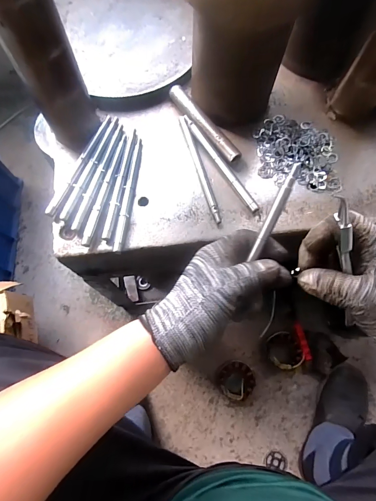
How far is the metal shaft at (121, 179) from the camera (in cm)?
40.7
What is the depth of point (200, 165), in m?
0.41
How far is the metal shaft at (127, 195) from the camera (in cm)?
40.5
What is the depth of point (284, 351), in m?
0.73
